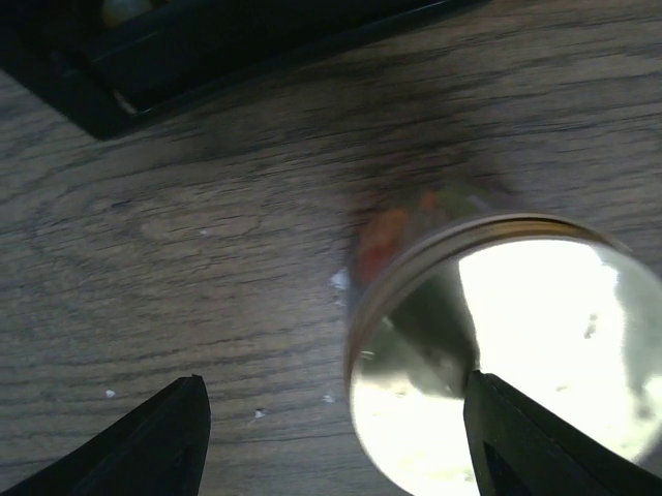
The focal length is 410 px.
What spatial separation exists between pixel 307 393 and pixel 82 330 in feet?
0.332

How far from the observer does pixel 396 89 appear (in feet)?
0.458

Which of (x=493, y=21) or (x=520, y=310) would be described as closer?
(x=520, y=310)

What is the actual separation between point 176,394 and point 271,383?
0.342 ft

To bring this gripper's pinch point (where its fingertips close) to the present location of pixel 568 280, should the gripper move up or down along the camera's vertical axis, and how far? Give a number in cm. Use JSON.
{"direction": "up", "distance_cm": 2.8}

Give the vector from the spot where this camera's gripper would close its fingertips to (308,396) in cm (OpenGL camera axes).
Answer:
(-1.2, -3.0, -8.6)

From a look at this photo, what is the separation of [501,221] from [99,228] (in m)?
0.146

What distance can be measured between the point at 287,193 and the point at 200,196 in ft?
0.108

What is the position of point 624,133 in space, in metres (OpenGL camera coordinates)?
(0.103, 0.042, -0.143)

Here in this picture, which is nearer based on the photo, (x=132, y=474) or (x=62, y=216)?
(x=132, y=474)

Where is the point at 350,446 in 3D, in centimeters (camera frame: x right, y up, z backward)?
(0.7, -9.2, -19.0)

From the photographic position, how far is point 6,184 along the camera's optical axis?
152 millimetres

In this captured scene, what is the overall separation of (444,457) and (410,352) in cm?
3.4

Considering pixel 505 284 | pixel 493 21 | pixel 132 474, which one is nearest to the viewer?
pixel 132 474

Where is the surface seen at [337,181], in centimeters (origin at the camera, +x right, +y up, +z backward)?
(0.1, 2.6, -15.0)

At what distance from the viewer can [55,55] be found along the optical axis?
9.4cm

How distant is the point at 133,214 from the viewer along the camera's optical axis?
156 mm

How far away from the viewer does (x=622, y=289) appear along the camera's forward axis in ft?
0.291

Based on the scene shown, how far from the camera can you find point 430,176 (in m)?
0.149

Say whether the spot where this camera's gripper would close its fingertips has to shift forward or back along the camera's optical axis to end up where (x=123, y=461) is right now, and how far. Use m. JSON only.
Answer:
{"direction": "back", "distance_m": 0.036}

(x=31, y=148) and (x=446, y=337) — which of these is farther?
(x=31, y=148)

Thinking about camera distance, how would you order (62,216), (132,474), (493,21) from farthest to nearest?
(62,216)
(493,21)
(132,474)

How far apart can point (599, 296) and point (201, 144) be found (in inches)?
5.17

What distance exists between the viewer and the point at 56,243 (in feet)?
0.524

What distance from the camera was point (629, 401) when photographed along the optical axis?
9.9cm

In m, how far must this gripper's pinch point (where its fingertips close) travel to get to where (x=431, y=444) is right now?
0.030

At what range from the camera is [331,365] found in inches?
6.92
